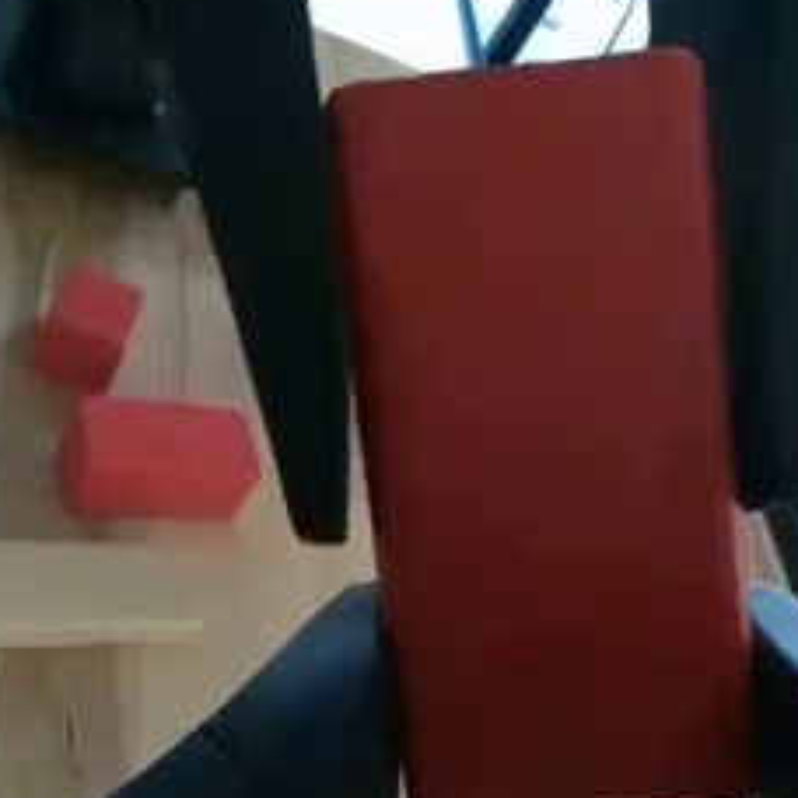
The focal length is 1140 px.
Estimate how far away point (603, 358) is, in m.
0.087
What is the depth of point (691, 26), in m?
0.108
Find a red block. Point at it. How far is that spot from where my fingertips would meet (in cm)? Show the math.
Where the fingertips would meet: at (559, 634), depth ≈ 10.9 cm
Red block: at (159, 456), depth ≈ 38.6 cm
Forward = object depth - fingertip depth = 38.6 - 10.9 = 27.7 cm
Right of the fingertips ≈ -10.9 cm
Down from the fingertips ≈ -1.3 cm
Distance = √(forward² + right² + down²) = √(27.7² + (-10.9)² + (-1.3)²) = 29.8 cm
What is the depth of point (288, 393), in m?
0.093
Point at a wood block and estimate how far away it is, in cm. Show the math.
Pixel: (523, 173)
Opposite edges: (366, 457), (725, 426)
Span in pixels = √((725 - 366)² + (457 - 426)²) = 360 px
True span ≈ 2.8 cm
Depth = focal length × true span / span in pixels = 1140 × 2.8 / 360 = 8.9 cm
